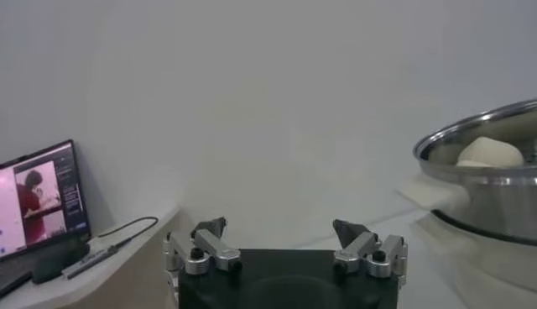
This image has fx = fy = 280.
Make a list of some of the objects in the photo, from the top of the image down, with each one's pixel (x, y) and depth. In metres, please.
- laptop: [42, 204]; 0.696 m
- metal steamer pot: [502, 205]; 0.256 m

